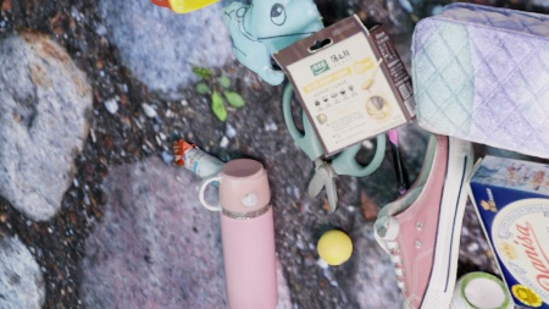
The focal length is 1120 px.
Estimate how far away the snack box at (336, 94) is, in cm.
117.0
